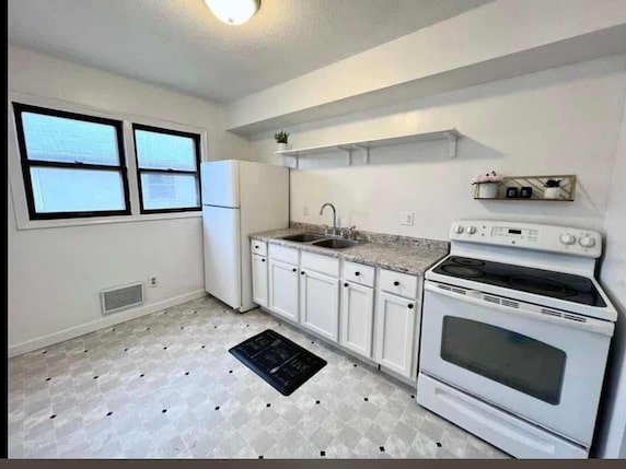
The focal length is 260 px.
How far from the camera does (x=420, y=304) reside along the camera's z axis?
5.10ft

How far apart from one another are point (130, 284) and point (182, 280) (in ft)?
1.59

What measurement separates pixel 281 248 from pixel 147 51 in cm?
180

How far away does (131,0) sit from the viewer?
4.74 ft

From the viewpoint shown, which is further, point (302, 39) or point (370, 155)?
point (370, 155)

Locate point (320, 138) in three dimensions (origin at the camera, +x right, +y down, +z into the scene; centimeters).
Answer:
(8, -99, 268)

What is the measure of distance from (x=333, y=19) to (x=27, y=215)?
2.64 meters

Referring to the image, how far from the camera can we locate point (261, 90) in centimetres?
264

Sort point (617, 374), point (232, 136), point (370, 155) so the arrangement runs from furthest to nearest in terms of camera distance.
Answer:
point (232, 136)
point (370, 155)
point (617, 374)

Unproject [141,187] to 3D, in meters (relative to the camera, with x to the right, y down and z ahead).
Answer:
(-1.71, -0.47, 2.64)

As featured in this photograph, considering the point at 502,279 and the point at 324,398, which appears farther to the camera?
the point at 324,398

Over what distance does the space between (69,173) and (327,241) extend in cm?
229

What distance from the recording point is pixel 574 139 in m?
1.45

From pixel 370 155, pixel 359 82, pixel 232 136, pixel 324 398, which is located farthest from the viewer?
pixel 232 136

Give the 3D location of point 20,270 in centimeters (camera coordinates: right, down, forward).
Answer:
(-225, 28, 206)

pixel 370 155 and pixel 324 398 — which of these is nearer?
pixel 324 398

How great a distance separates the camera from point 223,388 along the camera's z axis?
171cm

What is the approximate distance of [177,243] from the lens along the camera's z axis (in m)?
2.91

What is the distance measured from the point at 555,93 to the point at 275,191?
91.9 inches

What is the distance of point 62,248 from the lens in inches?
87.8

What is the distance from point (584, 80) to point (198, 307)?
11.5 feet

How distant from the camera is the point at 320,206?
9.08 feet

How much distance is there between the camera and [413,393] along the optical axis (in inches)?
65.6
